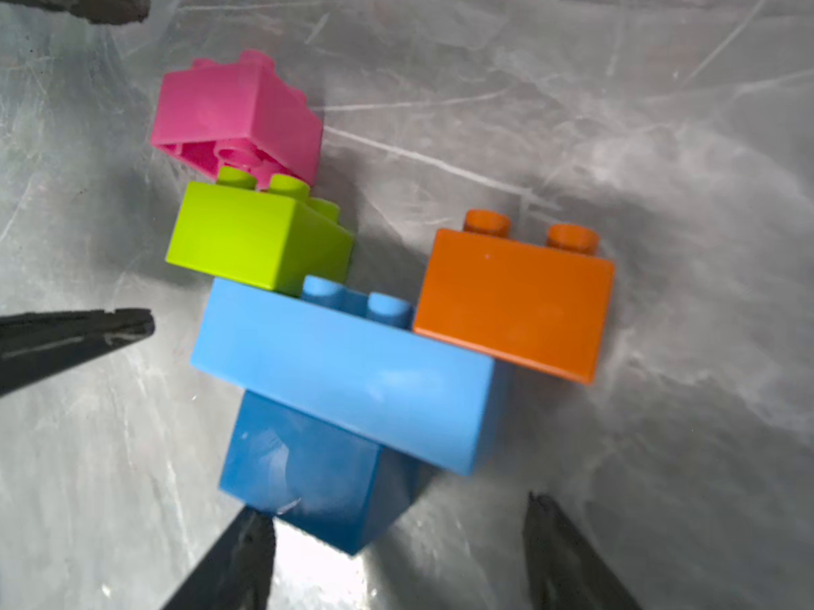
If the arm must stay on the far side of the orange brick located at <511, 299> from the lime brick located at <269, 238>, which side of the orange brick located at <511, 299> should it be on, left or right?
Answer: right
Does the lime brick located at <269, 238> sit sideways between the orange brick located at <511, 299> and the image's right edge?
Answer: no
